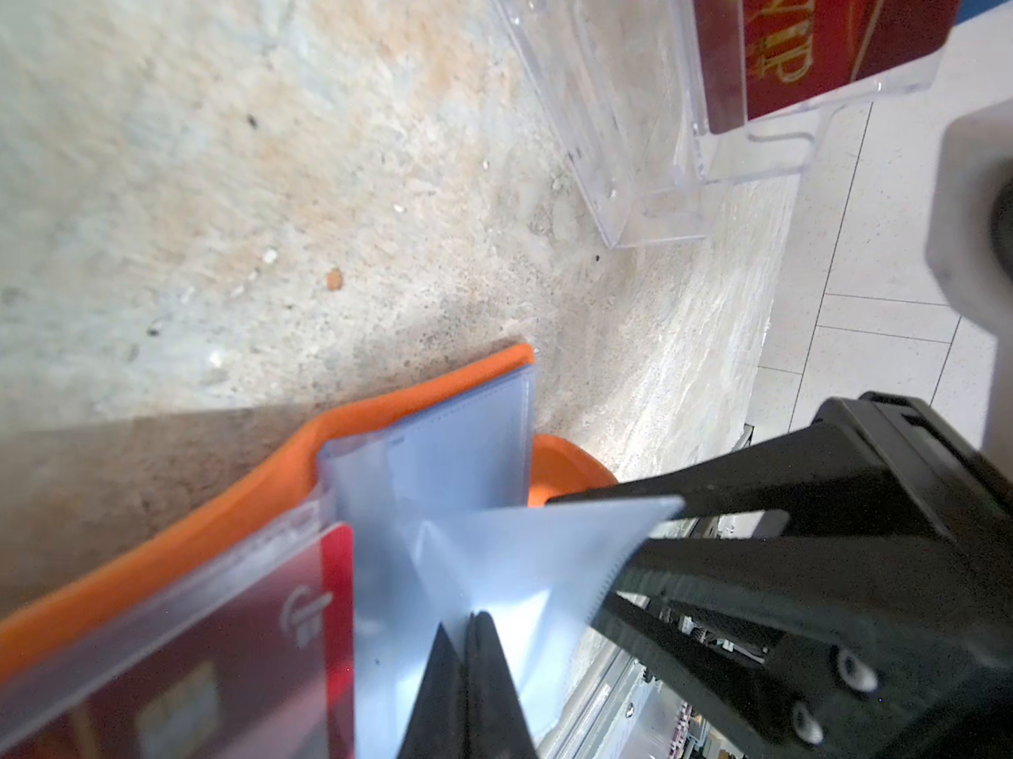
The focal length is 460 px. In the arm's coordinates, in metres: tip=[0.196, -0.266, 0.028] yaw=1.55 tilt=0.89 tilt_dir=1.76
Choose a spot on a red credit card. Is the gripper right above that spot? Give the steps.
Red credit card: pixel (849, 8)
Spot straight below the gripper: (421, 614)
Error right in the picture ≈ 0.103 m
Error up in the picture ≈ 0.123 m
Picture right, in the arm's axes = (cos(yaw), sin(yaw)) = (cos(1.55), sin(1.55)) = (0.021, 1.000)
Picture up, in the arm's axes = (-sin(yaw), cos(yaw)) = (-1.000, 0.021)
Move = error right × picture right + error up × picture up = 0.103 × (0.021, 1.000) + 0.123 × (-1.000, 0.021) = (-0.121, 0.106) m
New position = tip + move = (0.196, -0.266) + (-0.121, 0.106) = (0.075, -0.160) m
Distance to move = √((-0.121)² + 0.106²) = 0.161 m
Lined up (within 0.02 m)? 0.161 ≥ 0.02, so no
